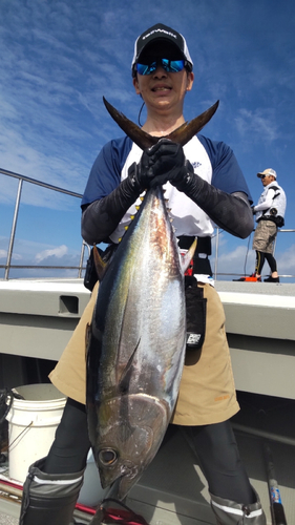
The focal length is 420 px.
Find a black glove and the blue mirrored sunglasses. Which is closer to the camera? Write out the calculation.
Black glove: pixel (161, 166), depth ≈ 109.1 cm
Blue mirrored sunglasses: pixel (163, 64), depth ≈ 134.0 cm
Comparison: 109.1 < 134.0
Answer: black glove
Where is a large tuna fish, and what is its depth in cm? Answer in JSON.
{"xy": [137, 338], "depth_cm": 104.1}
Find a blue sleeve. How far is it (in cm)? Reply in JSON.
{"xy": [106, 170], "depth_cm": 140.0}
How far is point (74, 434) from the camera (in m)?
1.260
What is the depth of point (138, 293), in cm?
108.0
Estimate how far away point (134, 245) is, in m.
1.146
